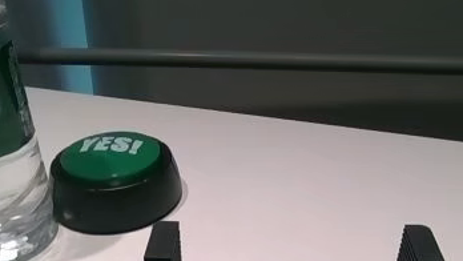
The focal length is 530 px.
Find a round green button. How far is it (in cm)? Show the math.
Position in the image: (117, 157)
Edge pixels: (60, 158), (158, 158)
Apparent size = 158 - 60 = 98 px
Actual size: about 6.1 cm
Distance = focal length * actual size / apparent size = 530 * 6.1 / 98 = 33.0 cm
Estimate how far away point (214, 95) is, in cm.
98.7
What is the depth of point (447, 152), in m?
0.414
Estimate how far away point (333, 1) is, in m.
0.867
